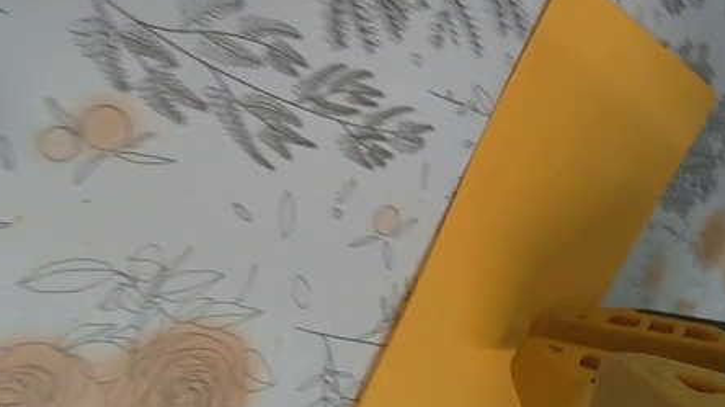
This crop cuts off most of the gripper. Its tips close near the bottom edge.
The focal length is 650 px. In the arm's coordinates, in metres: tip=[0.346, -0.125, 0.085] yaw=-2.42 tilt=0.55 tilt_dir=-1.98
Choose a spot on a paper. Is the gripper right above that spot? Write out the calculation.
Paper: at (533, 247)
Spot straight below the gripper: (142, 236)
Offset right in the picture ≈ 0.141 m
Offset up in the picture ≈ -0.032 m
Picture right, in the arm's axes = (cos(yaw), sin(yaw)) = (cos(-2.42), sin(-2.42)) = (-0.751, -0.661)
Picture up, in the arm's axes = (-sin(yaw), cos(yaw)) = (0.661, -0.751)
Move = offset right × picture right + offset up × picture up = 0.141 × (-0.751, -0.661) + (-0.032) × (0.661, -0.751) = (-0.127, -0.069) m
New position = tip + move = (0.346, -0.125) + (-0.127, -0.069) = (0.219, -0.194) m
Length of the move = √((-0.127)² + (-0.069)²) = 0.145 m
Lined up (within 0.02 m)? 0.145 ≥ 0.02, so no
